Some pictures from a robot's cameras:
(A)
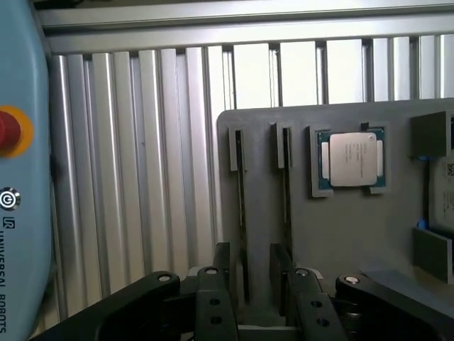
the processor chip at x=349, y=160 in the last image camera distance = 9 inches
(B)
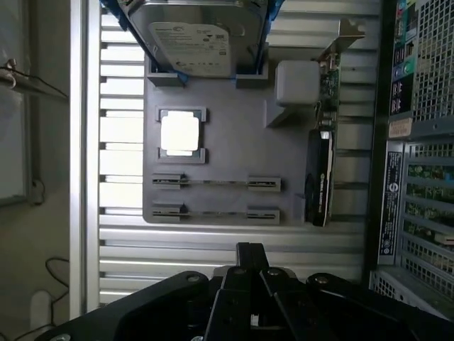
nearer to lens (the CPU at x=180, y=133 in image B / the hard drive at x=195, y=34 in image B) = the hard drive
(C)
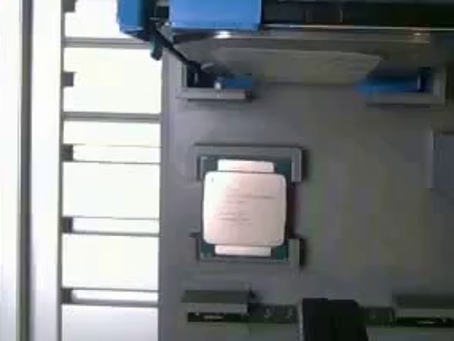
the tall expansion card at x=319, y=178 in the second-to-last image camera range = 10 inches
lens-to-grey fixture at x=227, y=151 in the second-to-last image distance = 13 inches
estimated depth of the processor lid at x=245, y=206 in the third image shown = 13 inches
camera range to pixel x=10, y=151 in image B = 42 inches
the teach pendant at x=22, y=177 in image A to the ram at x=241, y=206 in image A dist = 7 inches
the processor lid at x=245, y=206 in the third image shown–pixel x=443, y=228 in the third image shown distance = 4 inches
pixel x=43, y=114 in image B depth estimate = 47 inches
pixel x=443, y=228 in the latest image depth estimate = 13 inches
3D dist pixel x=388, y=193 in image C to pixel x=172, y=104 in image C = 5 inches
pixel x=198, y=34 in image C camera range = 7 inches
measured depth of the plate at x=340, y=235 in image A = 9 inches
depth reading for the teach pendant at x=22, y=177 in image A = 8 inches
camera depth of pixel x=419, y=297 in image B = 10 inches
